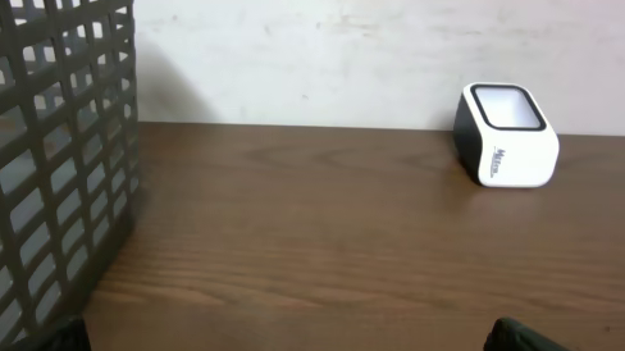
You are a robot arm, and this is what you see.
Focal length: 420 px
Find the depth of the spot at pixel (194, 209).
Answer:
The depth is 0.425 metres.
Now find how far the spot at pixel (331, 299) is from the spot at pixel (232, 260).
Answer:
I get 0.093 metres.
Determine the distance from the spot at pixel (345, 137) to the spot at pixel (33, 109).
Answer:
Looks like 0.438 metres.
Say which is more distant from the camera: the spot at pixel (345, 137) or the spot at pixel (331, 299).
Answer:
The spot at pixel (345, 137), it's more distant.
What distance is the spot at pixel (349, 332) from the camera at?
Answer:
Roughly 0.302 metres.
